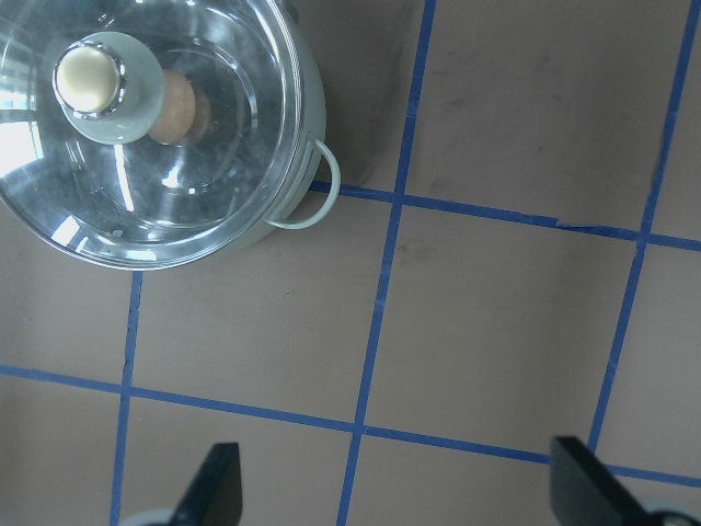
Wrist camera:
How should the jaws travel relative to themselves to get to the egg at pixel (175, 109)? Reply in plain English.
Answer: Move 15cm to the left, 16cm up and 25cm forward.
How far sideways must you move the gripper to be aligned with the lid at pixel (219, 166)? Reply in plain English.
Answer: About 12cm to the left.
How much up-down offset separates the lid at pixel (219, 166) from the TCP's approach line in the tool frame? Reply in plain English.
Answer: Just 11cm up.
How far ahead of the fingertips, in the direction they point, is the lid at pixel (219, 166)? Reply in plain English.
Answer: About 27cm.
